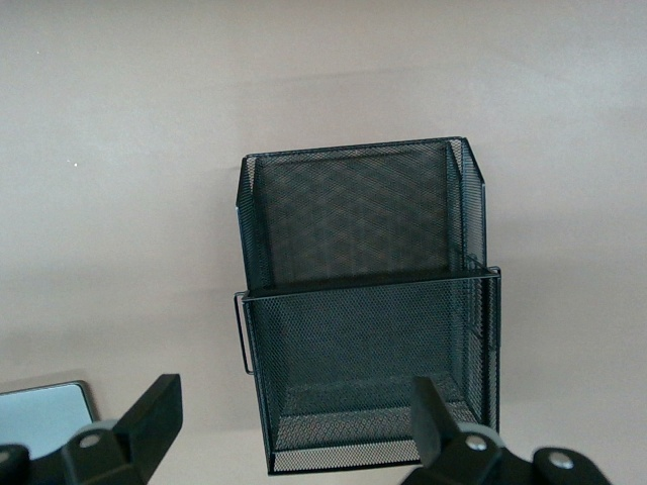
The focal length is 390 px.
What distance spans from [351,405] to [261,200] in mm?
297

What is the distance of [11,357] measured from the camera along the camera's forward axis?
54.3cm

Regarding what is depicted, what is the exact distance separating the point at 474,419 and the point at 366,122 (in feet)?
1.25

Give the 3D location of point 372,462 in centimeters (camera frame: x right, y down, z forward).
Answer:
(4.9, 23.1, 41.1)

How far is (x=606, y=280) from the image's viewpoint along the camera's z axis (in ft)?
1.73

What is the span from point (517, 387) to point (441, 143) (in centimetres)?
36.4

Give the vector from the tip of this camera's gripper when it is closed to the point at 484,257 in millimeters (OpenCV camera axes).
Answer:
(171, -47, 229)

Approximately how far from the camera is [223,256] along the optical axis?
51.7 cm

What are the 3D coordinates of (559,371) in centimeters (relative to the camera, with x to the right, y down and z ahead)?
(33.4, 18.2, 55.4)

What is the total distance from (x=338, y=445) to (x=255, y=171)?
329 mm

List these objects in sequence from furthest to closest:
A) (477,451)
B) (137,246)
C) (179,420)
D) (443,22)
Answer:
1. (137,246)
2. (443,22)
3. (179,420)
4. (477,451)

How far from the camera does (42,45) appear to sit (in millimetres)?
465

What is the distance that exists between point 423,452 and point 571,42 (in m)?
0.53

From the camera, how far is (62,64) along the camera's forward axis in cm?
46.9

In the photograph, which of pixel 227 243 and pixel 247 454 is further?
pixel 247 454

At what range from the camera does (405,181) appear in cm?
49.9

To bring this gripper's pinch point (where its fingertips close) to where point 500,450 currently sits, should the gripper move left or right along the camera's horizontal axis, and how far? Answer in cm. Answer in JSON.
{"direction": "right", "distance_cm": 5.7}

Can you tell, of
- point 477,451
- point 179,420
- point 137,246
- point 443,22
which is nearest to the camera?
point 477,451

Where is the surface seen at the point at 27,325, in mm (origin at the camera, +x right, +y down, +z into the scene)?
(-411, 113, 534)

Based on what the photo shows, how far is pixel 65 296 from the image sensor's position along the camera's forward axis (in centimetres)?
52.6

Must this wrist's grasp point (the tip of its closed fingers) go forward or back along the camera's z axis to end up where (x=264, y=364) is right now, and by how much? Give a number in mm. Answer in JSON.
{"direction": "forward", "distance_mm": 249}

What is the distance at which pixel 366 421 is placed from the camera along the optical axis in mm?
468

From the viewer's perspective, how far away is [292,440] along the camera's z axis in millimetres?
447

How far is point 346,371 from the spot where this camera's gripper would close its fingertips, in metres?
0.40

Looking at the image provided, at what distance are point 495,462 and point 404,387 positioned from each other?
18.83 inches

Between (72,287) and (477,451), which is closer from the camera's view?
(477,451)

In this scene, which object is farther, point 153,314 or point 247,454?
point 247,454
